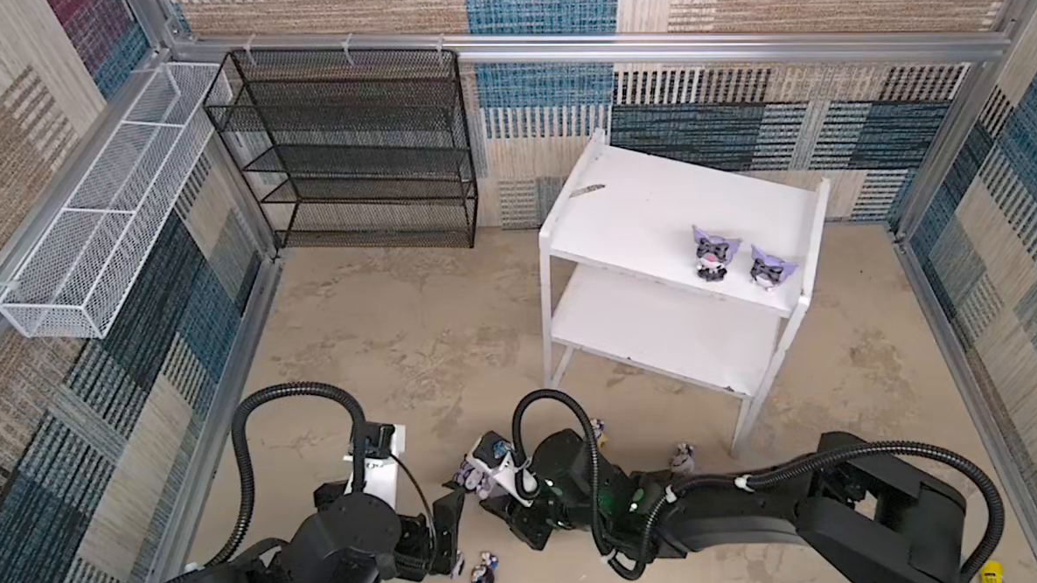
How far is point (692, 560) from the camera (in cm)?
86.0
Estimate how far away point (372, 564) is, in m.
0.48
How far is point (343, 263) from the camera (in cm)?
119.7
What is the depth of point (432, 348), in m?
1.07
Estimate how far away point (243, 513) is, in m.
0.54
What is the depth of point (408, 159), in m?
1.15
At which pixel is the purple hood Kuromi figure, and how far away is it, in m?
(766, 271), 0.680 m
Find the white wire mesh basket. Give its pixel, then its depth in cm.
(140, 176), 82.3 cm
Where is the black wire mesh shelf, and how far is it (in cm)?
(343, 159), 114.0 cm
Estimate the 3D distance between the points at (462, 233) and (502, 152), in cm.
17.2
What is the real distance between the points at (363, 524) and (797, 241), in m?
0.54
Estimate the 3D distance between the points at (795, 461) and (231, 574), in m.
0.44
